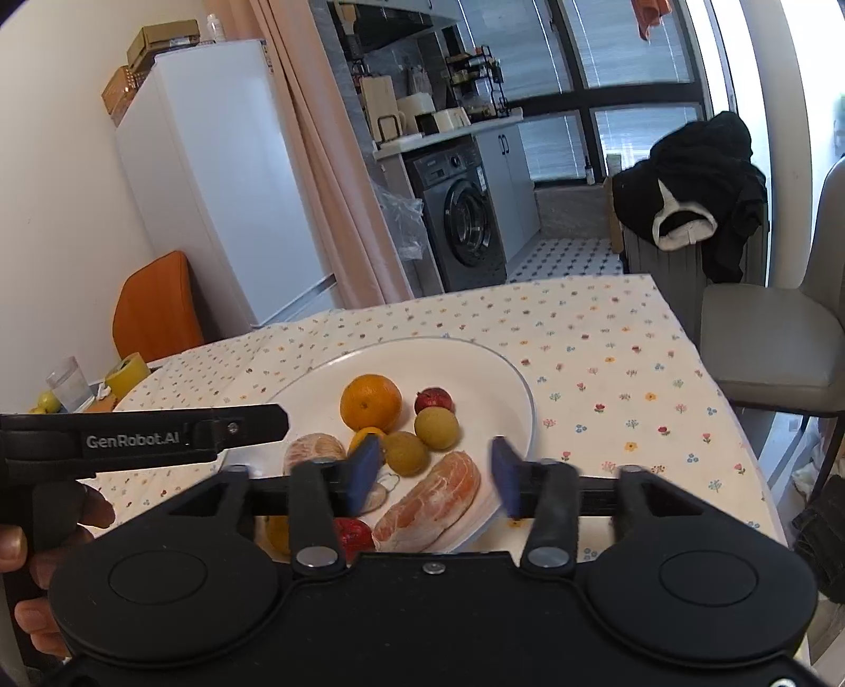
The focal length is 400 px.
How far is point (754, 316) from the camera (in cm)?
68.2
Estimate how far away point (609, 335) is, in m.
0.299
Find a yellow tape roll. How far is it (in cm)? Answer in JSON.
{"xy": [133, 370], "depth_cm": 49.0}
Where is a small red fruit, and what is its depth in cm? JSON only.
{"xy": [429, 397], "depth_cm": 25.6}
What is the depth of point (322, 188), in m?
1.116
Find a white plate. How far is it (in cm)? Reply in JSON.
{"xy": [494, 401], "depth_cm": 23.6}
